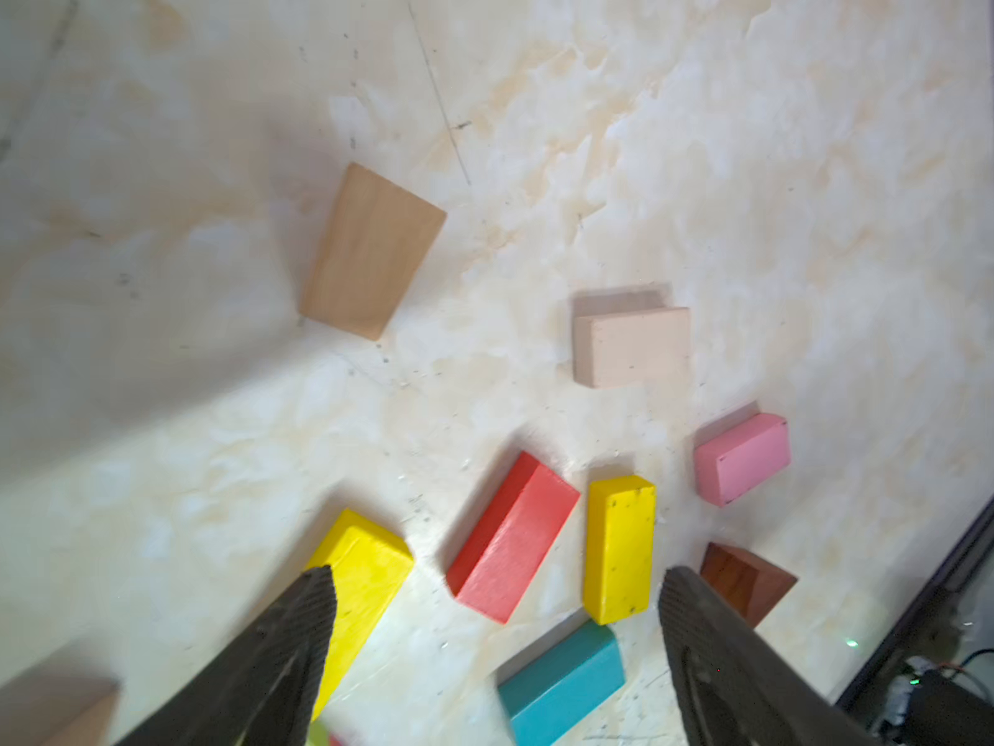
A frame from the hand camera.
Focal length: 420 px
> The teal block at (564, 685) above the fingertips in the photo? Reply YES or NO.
NO
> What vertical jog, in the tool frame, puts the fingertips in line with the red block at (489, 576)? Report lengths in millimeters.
61 millimeters down
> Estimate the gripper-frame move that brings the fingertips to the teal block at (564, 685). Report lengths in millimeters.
33 millimeters to the right, 121 millimeters down, 43 millimeters forward
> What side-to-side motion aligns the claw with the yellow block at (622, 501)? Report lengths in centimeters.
6.1 centimeters to the right
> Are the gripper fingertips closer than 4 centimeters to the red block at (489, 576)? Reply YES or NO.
NO
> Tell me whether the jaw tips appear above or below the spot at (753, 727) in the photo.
above
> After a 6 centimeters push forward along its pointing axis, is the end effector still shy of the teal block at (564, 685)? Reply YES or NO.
NO
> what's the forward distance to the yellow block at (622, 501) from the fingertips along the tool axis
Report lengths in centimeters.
8.2 centimeters
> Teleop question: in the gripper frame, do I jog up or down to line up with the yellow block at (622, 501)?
down
